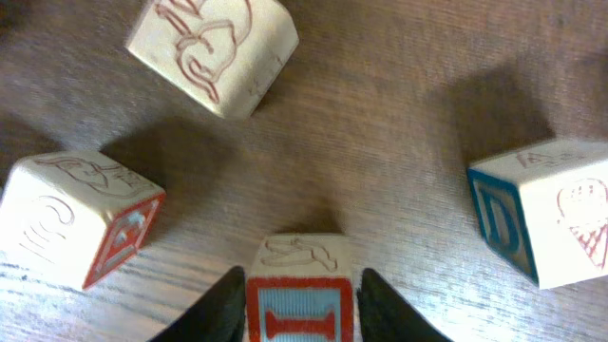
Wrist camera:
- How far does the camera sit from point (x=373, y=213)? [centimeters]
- 11.0 cm
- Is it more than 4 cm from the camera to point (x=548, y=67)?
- yes
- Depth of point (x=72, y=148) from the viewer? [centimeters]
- 11.6 cm
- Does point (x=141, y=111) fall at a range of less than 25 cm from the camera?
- yes
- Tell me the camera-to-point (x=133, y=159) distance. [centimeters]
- 11.4 cm
